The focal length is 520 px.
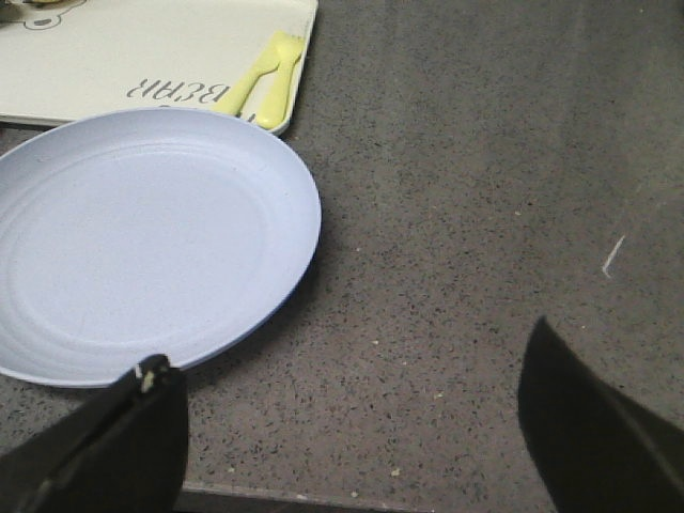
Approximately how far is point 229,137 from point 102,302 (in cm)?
15.1

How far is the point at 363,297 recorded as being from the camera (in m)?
0.33

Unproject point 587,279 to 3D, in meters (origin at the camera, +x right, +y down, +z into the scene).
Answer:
(0.162, 0.023, 0.345)

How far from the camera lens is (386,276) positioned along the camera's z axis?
34.1 centimetres

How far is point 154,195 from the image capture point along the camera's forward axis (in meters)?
0.38

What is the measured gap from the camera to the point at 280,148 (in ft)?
1.23

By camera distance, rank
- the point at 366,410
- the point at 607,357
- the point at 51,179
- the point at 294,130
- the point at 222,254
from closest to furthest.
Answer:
the point at 366,410
the point at 607,357
the point at 222,254
the point at 51,179
the point at 294,130

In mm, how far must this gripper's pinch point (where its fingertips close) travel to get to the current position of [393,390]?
180

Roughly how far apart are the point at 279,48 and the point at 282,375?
33.4cm

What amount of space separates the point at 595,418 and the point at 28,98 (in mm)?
493

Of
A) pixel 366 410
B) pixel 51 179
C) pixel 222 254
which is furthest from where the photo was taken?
pixel 51 179

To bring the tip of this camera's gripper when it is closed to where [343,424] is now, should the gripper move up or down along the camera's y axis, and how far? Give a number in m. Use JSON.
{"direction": "down", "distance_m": 0.062}

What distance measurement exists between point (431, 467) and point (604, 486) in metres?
0.19

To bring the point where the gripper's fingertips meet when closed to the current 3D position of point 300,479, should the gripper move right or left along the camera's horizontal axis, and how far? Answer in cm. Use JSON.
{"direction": "left", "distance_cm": 2.1}

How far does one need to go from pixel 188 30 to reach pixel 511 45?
329 mm

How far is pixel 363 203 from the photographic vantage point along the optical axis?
0.39 meters

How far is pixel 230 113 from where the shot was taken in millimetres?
436

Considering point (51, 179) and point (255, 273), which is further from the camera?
point (51, 179)

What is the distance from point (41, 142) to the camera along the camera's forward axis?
1.224 feet

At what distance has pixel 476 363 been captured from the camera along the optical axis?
0.987 feet

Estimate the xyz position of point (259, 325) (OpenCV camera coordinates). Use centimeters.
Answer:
(-4.2, 4.3, 27.9)

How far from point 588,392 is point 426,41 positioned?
0.52 meters

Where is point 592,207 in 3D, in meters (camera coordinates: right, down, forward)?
(0.187, -0.027, 0.390)

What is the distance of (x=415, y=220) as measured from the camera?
0.38m

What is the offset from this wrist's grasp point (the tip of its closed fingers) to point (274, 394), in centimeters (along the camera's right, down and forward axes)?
(-3.8, 4.9, 16.8)

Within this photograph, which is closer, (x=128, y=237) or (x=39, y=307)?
(x=39, y=307)
